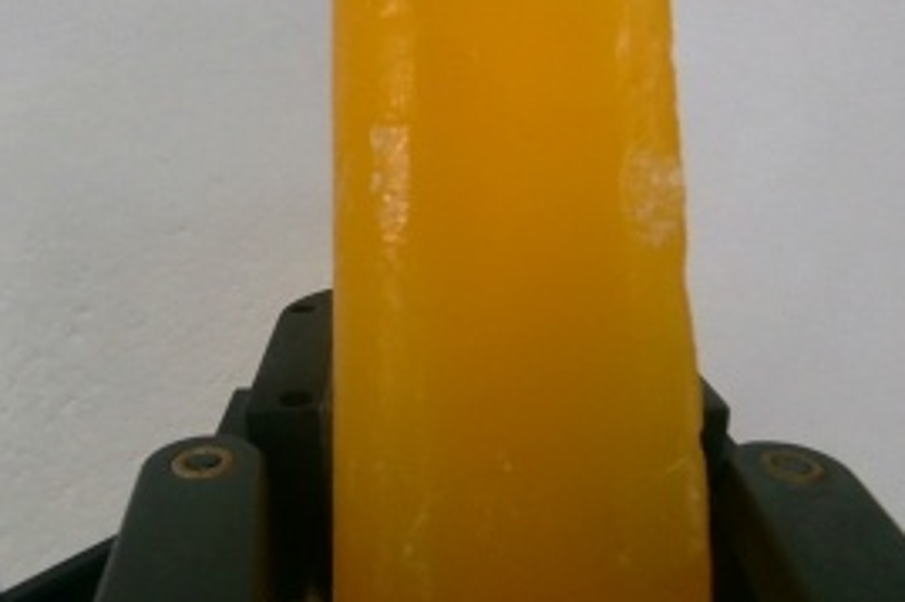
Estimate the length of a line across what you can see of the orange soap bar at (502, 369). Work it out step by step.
Real size ≈ 3.6 cm
Opposite edges: (334, 369), (694, 369)
Apparent size = 694 - 334 = 360 px
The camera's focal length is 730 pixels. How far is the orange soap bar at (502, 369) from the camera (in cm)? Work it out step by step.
Depth = focal length · real size / apparent size = 730 · 3.6 / 360 = 7.3 cm
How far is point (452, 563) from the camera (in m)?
0.068
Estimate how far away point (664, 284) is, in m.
0.073
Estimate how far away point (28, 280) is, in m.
0.137
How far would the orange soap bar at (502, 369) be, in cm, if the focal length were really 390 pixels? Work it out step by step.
Depth = focal length · real size / apparent size = 390 · 3.6 / 360 = 3.9 cm
